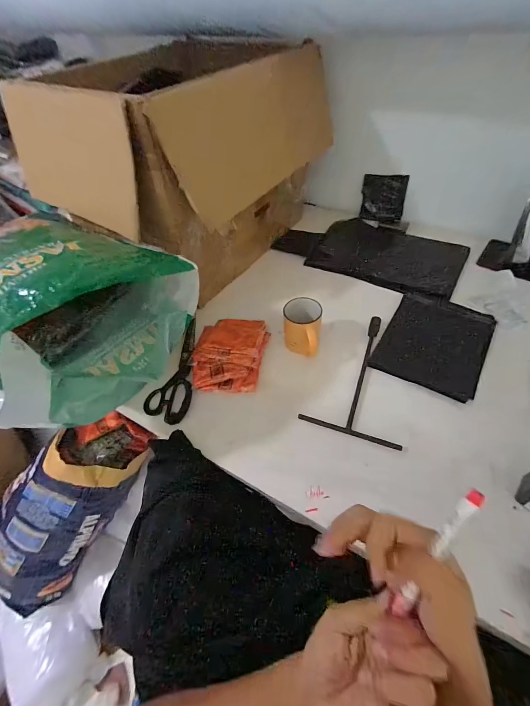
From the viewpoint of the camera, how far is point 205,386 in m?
0.62

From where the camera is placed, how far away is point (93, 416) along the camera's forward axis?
0.48m

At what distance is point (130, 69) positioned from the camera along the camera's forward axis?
2.502 ft

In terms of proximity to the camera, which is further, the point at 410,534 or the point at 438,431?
the point at 438,431

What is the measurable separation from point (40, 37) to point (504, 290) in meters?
1.66

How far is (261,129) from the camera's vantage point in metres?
0.69

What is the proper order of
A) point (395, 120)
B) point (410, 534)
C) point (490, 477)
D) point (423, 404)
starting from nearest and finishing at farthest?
point (410, 534) < point (490, 477) < point (423, 404) < point (395, 120)

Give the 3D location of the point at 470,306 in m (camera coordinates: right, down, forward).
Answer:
(0.483, -0.110, 0.721)

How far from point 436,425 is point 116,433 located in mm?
840

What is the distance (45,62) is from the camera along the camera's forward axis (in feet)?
3.60

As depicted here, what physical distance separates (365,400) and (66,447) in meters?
0.85

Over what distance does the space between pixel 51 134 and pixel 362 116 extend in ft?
2.80

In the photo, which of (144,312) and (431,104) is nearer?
(144,312)

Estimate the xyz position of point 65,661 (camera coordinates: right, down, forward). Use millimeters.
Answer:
(-632, 976, 970)

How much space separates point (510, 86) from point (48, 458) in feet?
4.64

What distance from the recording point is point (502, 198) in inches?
31.00

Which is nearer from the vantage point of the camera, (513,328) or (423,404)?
(423,404)

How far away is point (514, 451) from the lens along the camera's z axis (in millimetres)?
484

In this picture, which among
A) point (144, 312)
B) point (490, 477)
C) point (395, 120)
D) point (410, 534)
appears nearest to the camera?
point (410, 534)

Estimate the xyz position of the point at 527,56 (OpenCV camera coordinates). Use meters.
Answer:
(0.566, -0.640, 0.660)

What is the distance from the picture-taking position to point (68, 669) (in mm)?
966

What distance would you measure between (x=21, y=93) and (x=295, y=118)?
0.59 meters

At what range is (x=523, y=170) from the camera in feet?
2.40
